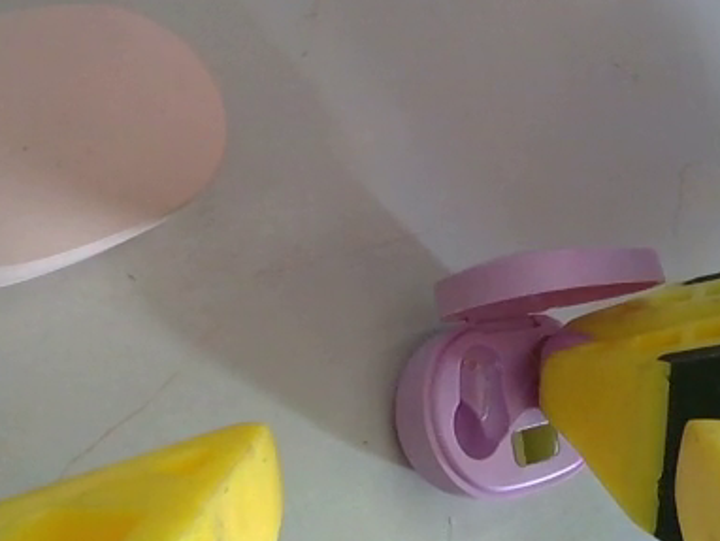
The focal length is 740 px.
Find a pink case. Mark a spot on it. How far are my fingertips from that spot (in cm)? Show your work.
Where the fingertips would meet: at (479, 459), depth ≈ 9.4 cm
Pink case: at (475, 434), depth ≈ 16.6 cm
Ahead = object depth - fingertip depth = 16.6 - 9.4 = 7.2 cm
Right of the fingertips ≈ 0.1 cm
Down from the fingertips ≈ 2.1 cm
Distance = sqrt(ahead^2 + right^2 + down^2) = sqrt(7.2^2 + 0.1^2 + 2.1^2) = 7.5 cm
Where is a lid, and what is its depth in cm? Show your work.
Position in the image: (526, 283)
Edges: (436, 302), (657, 255)
Span in the image = sqrt((657 - 436)^2 + (302 - 255)^2) = 226 px
Actual span ≈ 5.2 cm
Depth = focal length * actual span / span in the image = 740 * 5.2 / 226 = 17.0 cm
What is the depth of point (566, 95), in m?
0.259
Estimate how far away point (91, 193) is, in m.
0.116
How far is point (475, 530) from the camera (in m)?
0.176
